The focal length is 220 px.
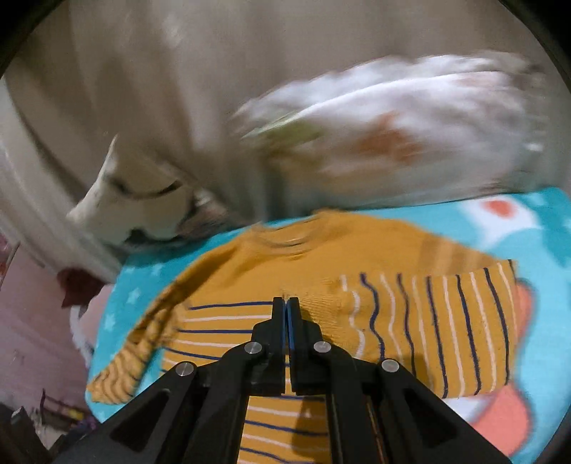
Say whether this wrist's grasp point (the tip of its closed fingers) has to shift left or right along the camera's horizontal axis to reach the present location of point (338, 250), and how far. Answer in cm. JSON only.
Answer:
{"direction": "right", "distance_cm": 8.2}

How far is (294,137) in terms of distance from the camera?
247 mm

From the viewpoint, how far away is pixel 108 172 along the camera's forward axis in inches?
9.66

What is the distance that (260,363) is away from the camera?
0.07 m

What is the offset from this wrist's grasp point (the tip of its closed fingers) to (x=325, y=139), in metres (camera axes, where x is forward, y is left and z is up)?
(0.110, -0.052, 0.163)

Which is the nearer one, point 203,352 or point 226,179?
point 203,352

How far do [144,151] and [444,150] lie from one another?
435 mm

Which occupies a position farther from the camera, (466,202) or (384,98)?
(466,202)

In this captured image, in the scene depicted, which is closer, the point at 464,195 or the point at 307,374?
the point at 307,374

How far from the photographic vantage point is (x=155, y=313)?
1.125 feet

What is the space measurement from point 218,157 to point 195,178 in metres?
0.07

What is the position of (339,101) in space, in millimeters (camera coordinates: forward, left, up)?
(217, -69, 173)

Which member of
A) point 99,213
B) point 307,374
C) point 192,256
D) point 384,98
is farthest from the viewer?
point 192,256

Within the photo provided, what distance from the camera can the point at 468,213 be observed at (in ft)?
0.85

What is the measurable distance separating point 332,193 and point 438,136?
0.594 feet

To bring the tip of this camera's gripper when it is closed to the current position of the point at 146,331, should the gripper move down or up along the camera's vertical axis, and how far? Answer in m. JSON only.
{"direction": "down", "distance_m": 0.129}

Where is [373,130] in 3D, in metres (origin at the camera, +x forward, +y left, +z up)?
(0.214, -0.106, 0.133)

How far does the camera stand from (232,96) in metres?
0.25

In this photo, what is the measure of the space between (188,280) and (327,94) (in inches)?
14.20

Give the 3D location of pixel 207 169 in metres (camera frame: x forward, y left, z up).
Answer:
(0.368, 0.137, 0.138)

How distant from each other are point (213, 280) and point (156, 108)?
31.2 centimetres

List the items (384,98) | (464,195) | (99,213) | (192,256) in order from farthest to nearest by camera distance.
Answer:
(192,256) > (99,213) > (464,195) > (384,98)

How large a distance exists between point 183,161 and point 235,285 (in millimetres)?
239

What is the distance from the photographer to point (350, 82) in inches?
8.20

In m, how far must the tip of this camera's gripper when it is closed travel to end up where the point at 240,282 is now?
0.23

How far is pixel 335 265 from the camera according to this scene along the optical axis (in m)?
0.30

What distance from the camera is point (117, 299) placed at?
18.93 inches
